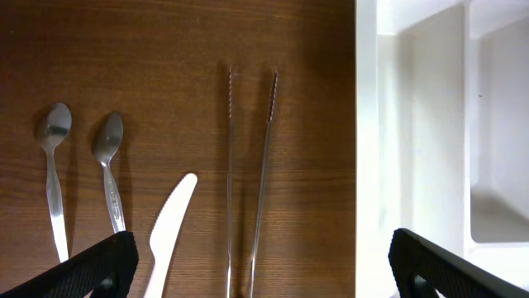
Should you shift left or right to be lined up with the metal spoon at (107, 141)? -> My answer: left.
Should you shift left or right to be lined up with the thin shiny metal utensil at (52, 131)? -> My answer: left.
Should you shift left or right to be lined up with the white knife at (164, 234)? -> My answer: left.
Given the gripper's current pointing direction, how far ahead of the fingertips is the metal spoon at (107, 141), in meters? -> Looks like 0.142m.
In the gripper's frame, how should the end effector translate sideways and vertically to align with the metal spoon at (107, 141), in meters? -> The sideways and vertical offset from the gripper's axis to the metal spoon at (107, 141) is 0.137m to the left and 0.024m down.
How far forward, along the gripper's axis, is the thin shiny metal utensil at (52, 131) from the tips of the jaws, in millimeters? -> 142mm.
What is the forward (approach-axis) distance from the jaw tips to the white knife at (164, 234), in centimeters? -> Estimated 10.9cm.
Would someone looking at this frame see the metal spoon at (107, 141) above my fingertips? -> Yes.
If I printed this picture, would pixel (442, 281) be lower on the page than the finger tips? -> Yes.
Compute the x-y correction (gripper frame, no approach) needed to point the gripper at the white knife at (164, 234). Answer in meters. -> The gripper should go 0.089m to the left and 0.100m down.
